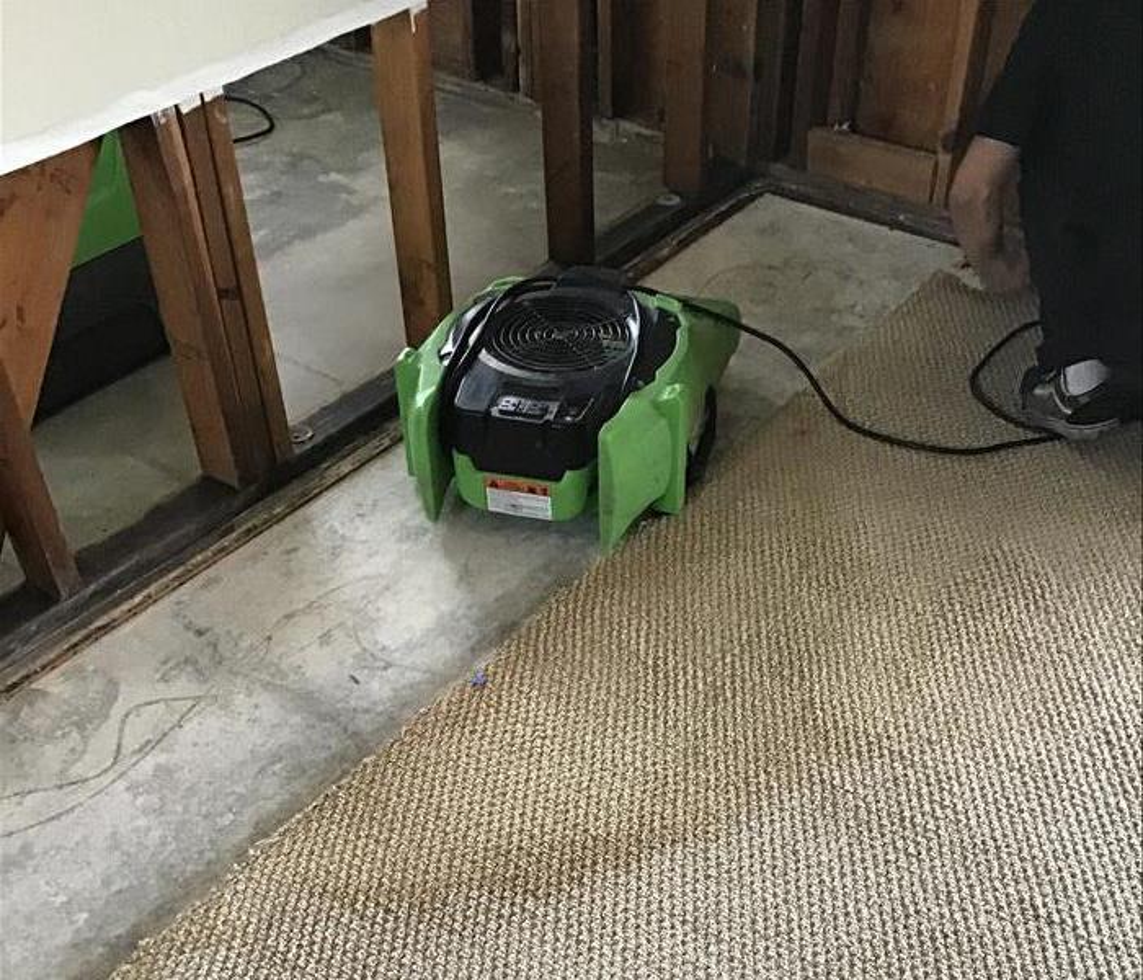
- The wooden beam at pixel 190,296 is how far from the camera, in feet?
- approx. 10.0 feet
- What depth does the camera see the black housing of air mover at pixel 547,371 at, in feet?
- approx. 10.1 feet
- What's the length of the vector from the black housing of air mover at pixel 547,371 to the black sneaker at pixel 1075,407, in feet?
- approx. 3.0 feet
